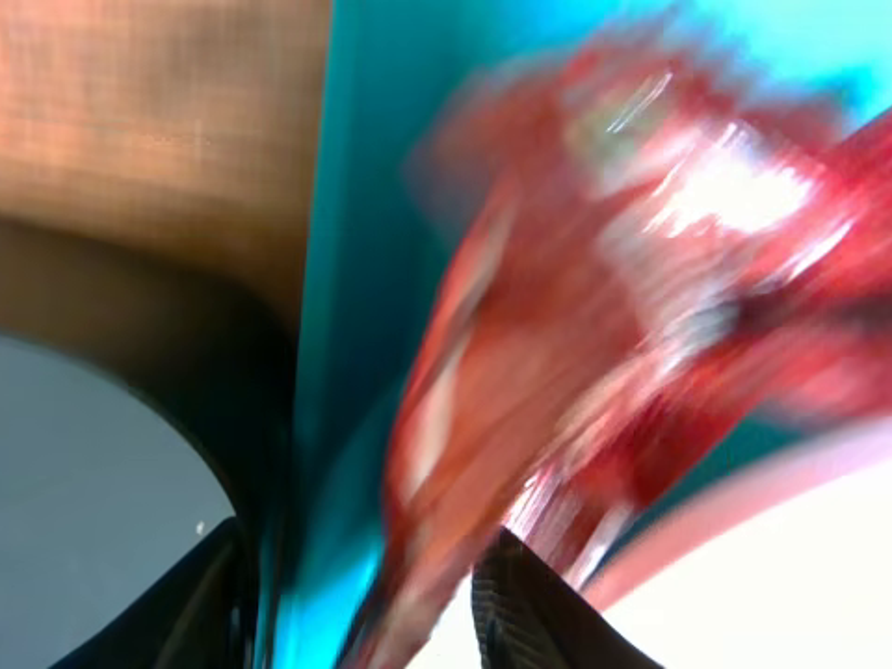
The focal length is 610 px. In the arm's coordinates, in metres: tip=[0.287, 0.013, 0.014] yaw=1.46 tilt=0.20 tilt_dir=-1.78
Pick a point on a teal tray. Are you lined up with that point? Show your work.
Teal tray: pixel (409, 45)
Where the gripper would land: (373, 509)
Gap right in the image ≈ 0.003 m
Gap up in the image ≈ 0.072 m
Image right, in the arm's axes = (cos(yaw), sin(yaw)) = (cos(1.46), sin(1.46)) = (0.111, 0.994)
Image up, in the arm's axes = (-sin(yaw), cos(yaw)) = (-0.994, 0.111)
Move = gap right × image right + gap up × image up = 0.003 × (0.111, 0.994) + 0.072 × (-0.994, 0.111) = (-0.071, 0.011) m
New position = tip + move = (0.287, 0.013) + (-0.071, 0.011) = (0.216, 0.024) m
Length of the move = √((-0.071)² + 0.011²) = 0.072 m
Lined up (within 0.02 m)? 0.072 ≥ 0.02, so no
